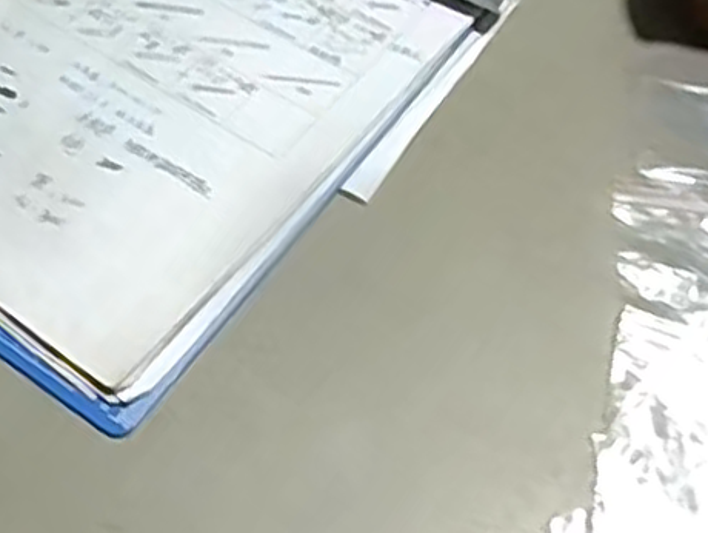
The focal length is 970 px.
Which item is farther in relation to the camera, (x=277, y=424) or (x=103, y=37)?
(x=103, y=37)

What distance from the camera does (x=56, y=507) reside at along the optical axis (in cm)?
32.4

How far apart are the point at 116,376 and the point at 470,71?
0.765 feet

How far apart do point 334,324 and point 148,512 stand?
10.7 centimetres

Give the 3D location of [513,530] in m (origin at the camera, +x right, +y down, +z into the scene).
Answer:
(0.054, 0.092, 0.350)

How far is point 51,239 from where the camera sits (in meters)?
0.385

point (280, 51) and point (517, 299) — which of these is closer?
point (517, 299)

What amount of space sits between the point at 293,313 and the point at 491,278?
0.285 feet

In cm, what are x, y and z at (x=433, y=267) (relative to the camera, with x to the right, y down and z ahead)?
(3.2, 0.0, 41.4)

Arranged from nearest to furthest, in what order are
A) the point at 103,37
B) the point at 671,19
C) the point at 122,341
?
1. the point at 122,341
2. the point at 103,37
3. the point at 671,19

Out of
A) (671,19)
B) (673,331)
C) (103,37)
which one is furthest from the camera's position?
(671,19)

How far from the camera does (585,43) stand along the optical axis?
19.72 inches

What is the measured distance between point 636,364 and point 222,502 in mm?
166

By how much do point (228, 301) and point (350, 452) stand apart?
0.075 meters

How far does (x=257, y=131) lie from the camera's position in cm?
42.9

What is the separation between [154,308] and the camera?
14.59 inches

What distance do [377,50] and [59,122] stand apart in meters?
0.154

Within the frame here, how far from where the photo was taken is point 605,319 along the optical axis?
0.408 m

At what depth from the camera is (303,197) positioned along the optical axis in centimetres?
41.5

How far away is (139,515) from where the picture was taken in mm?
329

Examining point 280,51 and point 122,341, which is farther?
point 280,51

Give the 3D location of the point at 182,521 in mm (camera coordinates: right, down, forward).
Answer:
(-59, 88, 331)

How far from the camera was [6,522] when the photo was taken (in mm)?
318
